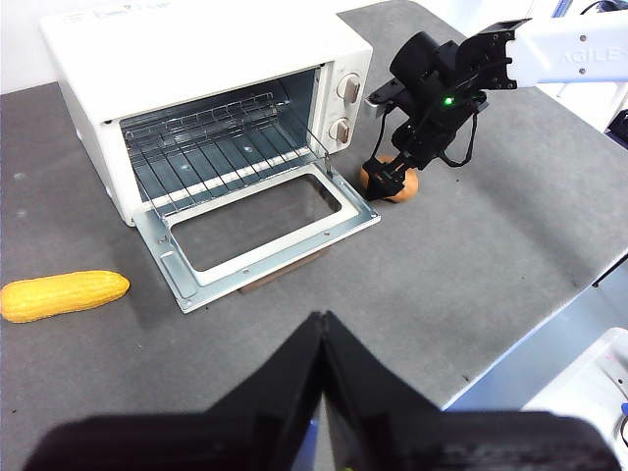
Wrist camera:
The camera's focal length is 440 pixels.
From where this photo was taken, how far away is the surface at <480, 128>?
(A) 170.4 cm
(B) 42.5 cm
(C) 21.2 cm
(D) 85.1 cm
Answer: D
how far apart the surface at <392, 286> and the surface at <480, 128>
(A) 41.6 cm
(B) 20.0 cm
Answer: A
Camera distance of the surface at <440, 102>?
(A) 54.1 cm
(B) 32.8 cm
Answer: A
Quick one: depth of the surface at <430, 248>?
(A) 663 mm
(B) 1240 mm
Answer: A
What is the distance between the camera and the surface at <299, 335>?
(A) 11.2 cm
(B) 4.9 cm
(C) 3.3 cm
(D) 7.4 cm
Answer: A
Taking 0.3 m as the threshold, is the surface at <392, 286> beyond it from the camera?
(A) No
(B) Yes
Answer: B
